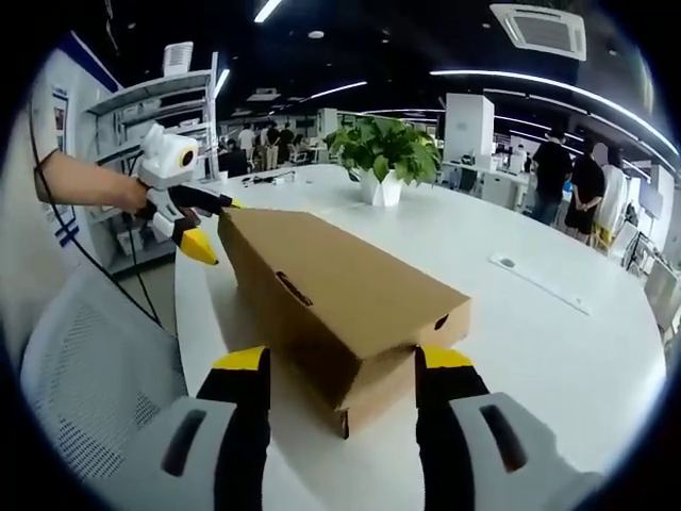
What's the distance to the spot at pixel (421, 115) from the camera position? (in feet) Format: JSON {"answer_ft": 17.0}
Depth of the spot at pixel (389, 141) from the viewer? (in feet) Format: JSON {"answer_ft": 2.0}
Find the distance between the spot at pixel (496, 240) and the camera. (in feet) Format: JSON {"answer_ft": 1.7}
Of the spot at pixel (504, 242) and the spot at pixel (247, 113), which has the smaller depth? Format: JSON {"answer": "spot at pixel (504, 242)"}
